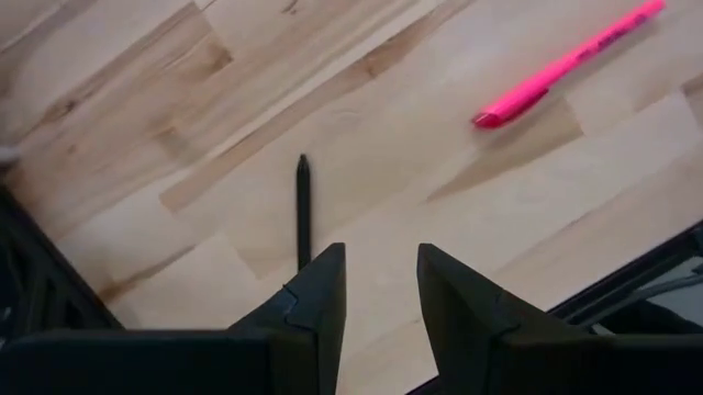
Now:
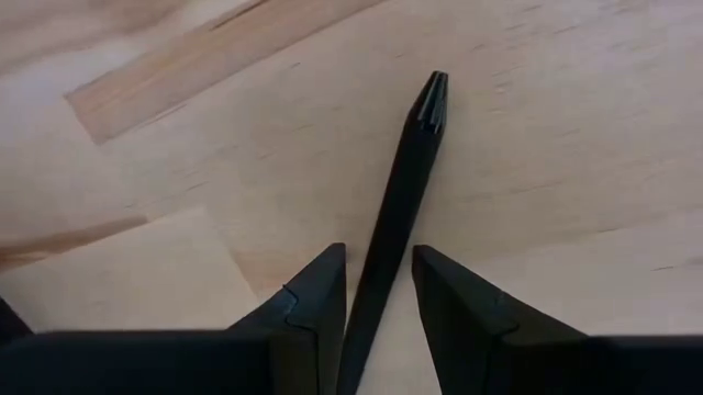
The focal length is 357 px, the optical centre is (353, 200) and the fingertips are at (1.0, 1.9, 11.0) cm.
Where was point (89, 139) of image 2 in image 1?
[169, 212]
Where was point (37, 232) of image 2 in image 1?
[139, 267]
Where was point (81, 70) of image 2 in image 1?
[167, 184]
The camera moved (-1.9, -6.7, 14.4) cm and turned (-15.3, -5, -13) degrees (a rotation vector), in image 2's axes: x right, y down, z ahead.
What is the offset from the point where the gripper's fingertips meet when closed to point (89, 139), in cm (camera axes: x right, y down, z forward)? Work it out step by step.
Match in image 1: (169, 212)
Lens distortion: small
Corrected for the turn = (169, 212) rotated by (15.3, 5, 13) degrees = (213, 78)
Disparity in x = 213 - 89 = 124 px
Pixels from centre = 213 - 353 = -140 px
Depth = (focal length · move right - pixels from centre · move ahead) / disparity = (357 · (-1.9) - (-140) · 14.4) / 124 = (-678.3 - (-2016)) / 124 = 1337.7 / 124 = 10.8 cm
Right of the camera = (x - centre x) · depth / focal length = (89 - 353) · 10.8 / 357 = -8.0 cm
Down from the camera = (y - centre y) · depth / focal length = (139 - 200) · 10.8 / 357 = -1.8 cm
Offset = (right, down, depth) - fingertips = (-8.0, -1.8, 10.8) - (1.0, 1.9, 11.0) = (-9.0, -3.7, -0.2) cm
Between the fingers? no
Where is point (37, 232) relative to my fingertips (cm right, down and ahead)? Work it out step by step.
Match in image 1: (139, 267)
Lens distortion: small
Corrected for the turn = (139, 267) rotated by (15.3, 5, 13) degrees = (180, 126)
Disparity in x = 180 - 37 = 143 px
Pixels from centre = 180 - 353 = -173 px
Depth = (focal length · move right - pixels from centre · move ahead) / disparity = (357 · (-1.9) - (-173) · 14.4) / 143 = (-678.3 - (-2491.2)) / 143 = 1812.9 / 143 = 12.7 cm
Right of the camera ≈ -11.4 cm
Down from the camera ≈ 1.1 cm
Offset = (right, down, depth) - fingertips = (-11.4, 1.1, 12.7) - (1.0, 1.9, 11.0) = (-12.4, -0.8, 1.7) cm
Between the fingers? no
